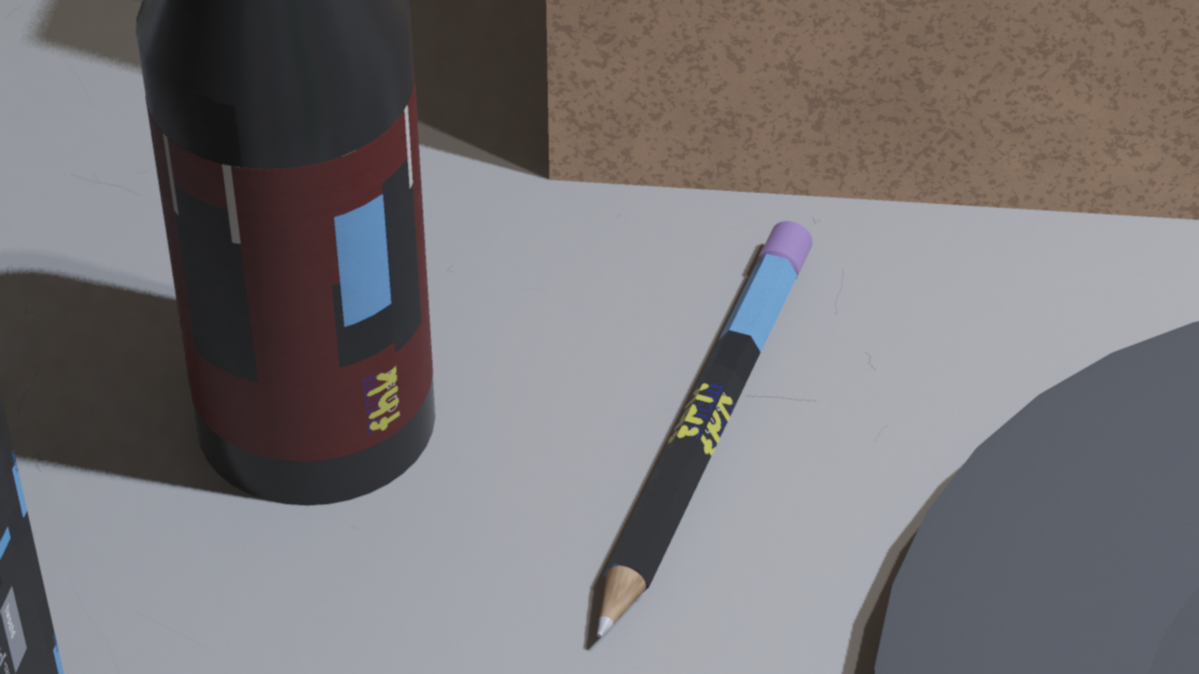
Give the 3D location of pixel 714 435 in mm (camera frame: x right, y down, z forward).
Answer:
(27, 23, 621)

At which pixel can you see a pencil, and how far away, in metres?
(703, 422), 0.620 metres

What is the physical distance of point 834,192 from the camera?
69.1 cm

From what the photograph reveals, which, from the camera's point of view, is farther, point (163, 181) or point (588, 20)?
point (588, 20)

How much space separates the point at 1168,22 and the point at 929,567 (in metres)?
0.155

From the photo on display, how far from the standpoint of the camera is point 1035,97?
66.3 centimetres

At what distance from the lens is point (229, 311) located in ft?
1.888

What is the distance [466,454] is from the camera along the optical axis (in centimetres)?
62.6

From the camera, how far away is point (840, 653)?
584 millimetres

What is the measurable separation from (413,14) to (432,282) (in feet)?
0.362

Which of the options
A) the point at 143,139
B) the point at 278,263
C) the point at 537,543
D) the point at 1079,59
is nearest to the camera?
the point at 278,263

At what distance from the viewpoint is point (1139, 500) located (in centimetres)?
60.2

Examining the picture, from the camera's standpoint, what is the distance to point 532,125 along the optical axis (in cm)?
71.3

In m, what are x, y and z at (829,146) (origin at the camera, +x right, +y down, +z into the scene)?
(0.059, -0.049, 0.680)

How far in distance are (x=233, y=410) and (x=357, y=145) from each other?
8.2 centimetres

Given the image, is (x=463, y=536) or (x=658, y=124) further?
(x=658, y=124)

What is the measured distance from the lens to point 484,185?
2.281 feet

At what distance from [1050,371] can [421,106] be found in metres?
0.187
